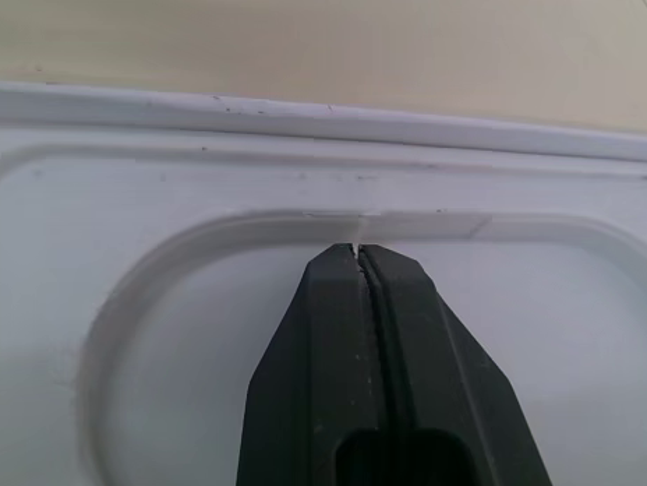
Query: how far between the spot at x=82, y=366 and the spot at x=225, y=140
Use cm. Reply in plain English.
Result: The straight-line distance between the spot at x=82, y=366 and the spot at x=225, y=140 is 4.8 cm.
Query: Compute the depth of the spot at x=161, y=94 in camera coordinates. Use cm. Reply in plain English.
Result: The distance from the camera to the spot at x=161, y=94 comes out to 9.9 cm.
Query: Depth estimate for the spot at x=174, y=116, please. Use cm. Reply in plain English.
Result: The spot at x=174, y=116 has a depth from the camera of 10.1 cm.
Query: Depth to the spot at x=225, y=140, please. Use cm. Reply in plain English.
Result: Looking through the camera, the spot at x=225, y=140 is about 10.5 cm away.
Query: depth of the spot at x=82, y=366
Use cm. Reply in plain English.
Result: The spot at x=82, y=366 has a depth from the camera of 8.4 cm.
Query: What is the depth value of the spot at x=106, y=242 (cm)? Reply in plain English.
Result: The spot at x=106, y=242 sits 9.2 cm from the camera.
